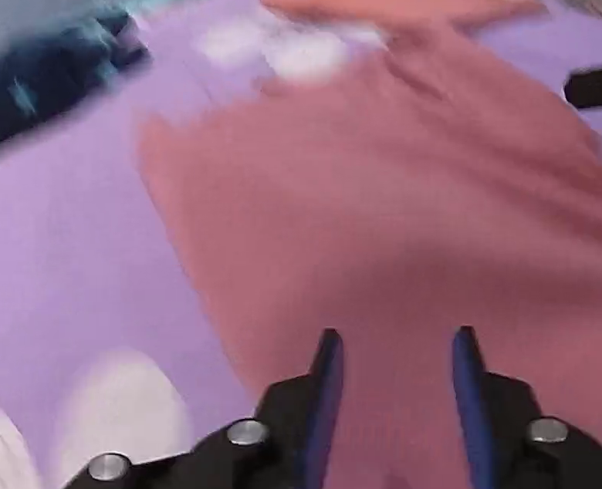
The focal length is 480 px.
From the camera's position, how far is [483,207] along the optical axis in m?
0.194

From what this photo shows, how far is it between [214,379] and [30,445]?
9.4cm

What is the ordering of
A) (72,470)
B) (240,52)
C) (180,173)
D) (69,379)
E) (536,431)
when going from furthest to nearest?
1. (240,52)
2. (180,173)
3. (69,379)
4. (72,470)
5. (536,431)

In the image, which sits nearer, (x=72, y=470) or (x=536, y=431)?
(x=536, y=431)

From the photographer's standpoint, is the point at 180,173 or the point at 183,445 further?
the point at 180,173

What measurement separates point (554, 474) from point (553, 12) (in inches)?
20.14

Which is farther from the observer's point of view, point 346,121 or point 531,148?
point 346,121

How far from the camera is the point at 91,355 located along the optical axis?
20.0 centimetres

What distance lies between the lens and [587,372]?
0.141 metres

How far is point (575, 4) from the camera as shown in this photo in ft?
1.625

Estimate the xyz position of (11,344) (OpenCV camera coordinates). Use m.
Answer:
(-0.152, 0.051, 0.209)

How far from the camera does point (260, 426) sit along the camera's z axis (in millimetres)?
81

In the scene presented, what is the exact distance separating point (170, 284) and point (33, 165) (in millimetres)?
191

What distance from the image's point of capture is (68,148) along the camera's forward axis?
1.070 ft

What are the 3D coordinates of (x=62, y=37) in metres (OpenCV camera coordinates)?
(-0.238, -0.188, 0.383)

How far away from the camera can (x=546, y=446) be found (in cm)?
6.7

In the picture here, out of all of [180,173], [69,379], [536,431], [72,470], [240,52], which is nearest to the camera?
[536,431]

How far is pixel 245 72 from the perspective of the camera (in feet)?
1.153

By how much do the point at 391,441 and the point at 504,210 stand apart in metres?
0.110

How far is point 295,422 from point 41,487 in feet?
0.487

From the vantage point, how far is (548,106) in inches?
8.08

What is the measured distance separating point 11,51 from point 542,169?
0.441 metres

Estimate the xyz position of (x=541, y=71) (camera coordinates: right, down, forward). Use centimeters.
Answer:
(17.5, -13.0, 30.4)
